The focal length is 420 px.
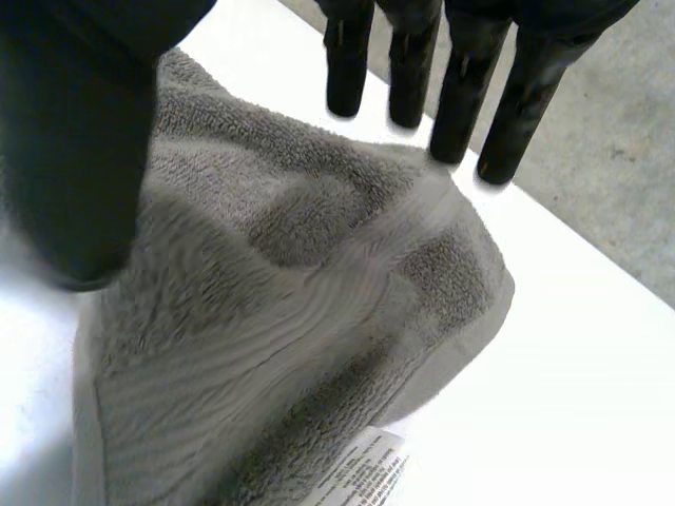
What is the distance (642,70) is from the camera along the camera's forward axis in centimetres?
48.2

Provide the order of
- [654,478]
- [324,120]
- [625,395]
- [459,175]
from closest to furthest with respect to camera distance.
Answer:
[654,478]
[625,395]
[324,120]
[459,175]

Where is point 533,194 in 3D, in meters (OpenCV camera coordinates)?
(0.284, -0.078, 0.589)

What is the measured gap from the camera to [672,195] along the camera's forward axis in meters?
0.510

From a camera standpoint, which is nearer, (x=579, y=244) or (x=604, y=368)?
(x=604, y=368)

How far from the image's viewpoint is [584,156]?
54.2 cm

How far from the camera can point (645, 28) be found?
0.468 m

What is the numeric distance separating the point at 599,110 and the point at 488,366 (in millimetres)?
426

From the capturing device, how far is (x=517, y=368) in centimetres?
27.6

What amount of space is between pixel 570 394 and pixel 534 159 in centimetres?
38.2

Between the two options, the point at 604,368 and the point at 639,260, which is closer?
the point at 604,368

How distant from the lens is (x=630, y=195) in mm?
532

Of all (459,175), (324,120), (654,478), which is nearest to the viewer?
(654,478)

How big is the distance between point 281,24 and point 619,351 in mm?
560

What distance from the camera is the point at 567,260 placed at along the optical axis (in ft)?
1.563

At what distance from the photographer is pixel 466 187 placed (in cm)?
48.0

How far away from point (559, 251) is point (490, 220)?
0.367 feet

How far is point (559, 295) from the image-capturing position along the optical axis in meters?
0.396

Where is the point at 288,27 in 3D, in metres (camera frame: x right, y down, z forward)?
(-0.063, -0.310, 0.578)

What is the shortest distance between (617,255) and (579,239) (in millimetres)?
56

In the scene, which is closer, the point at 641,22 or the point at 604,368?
the point at 604,368

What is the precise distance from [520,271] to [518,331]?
9.7cm

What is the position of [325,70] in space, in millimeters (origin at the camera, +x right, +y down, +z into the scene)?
(-11, -228, 525)
